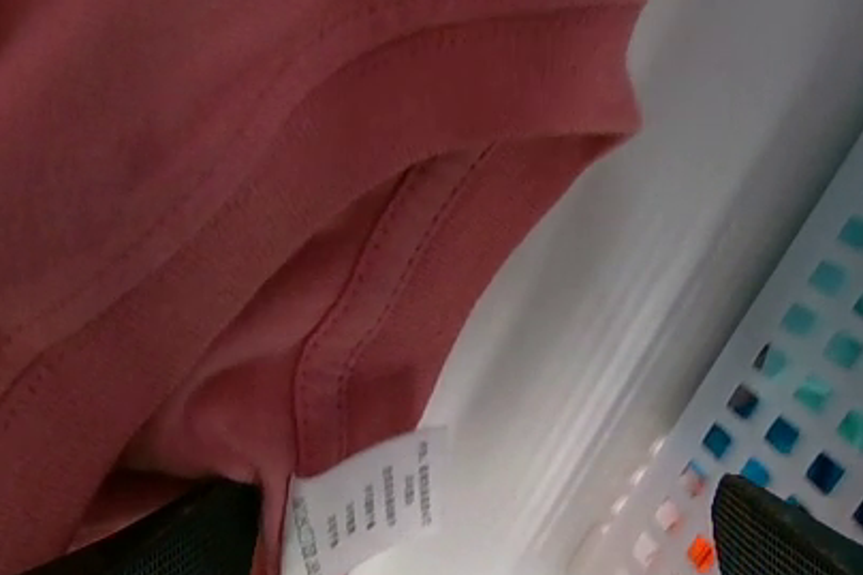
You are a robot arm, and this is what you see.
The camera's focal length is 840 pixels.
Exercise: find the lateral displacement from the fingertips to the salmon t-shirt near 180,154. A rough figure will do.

Left by 4 cm.

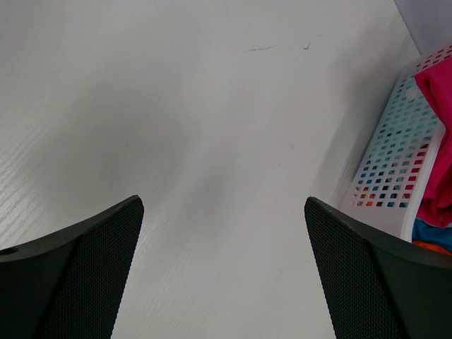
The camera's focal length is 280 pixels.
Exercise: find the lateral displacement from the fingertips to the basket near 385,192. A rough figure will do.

Right by 18 cm.

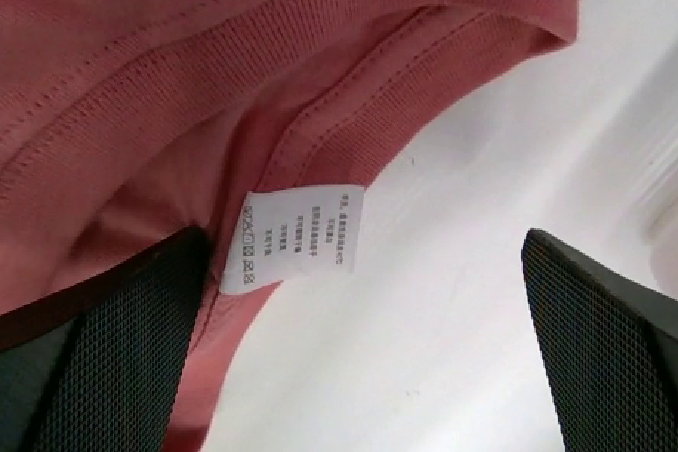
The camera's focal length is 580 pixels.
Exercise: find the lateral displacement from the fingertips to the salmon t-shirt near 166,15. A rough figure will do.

Left by 3 cm.

